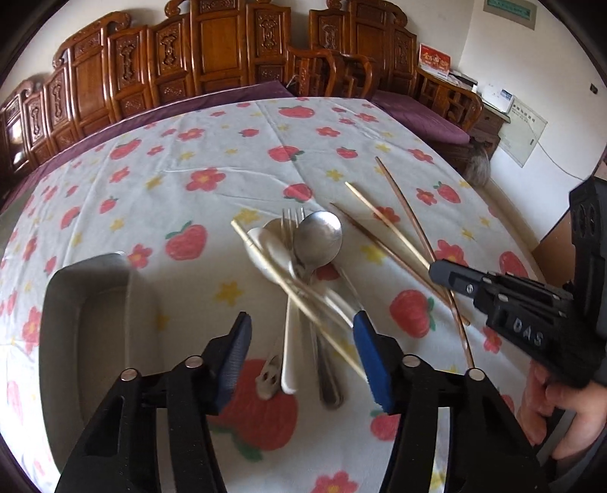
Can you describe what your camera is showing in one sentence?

My gripper is over a table with a strawberry-patterned cloth and a loose pile of eating utensils, with carved wooden seating in the background.

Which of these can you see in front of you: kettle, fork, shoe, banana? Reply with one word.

Fork

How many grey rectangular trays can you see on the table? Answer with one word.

One

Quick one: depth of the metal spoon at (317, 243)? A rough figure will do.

It's 197 mm away.

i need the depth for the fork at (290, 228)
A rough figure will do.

It's 206 mm away.

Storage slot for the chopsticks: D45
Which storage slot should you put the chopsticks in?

The chopsticks should go in slot D45.

